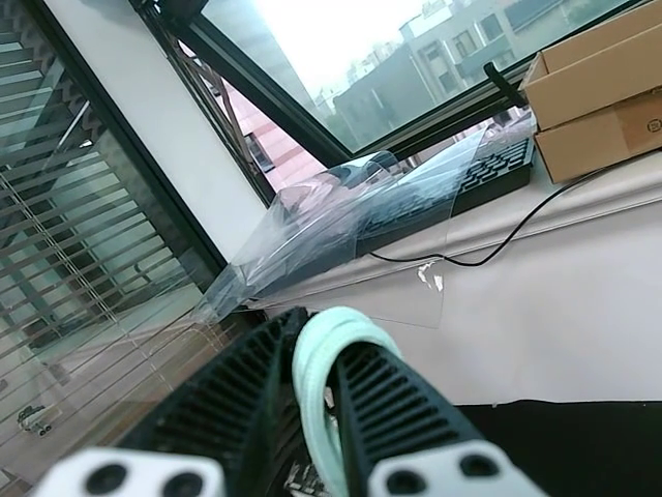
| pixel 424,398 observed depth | 10 cm. |
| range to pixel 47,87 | 64 cm. |
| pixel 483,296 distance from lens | 49 cm. |
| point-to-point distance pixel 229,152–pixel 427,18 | 37 cm. |
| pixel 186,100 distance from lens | 73 cm. |
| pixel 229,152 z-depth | 77 cm. |
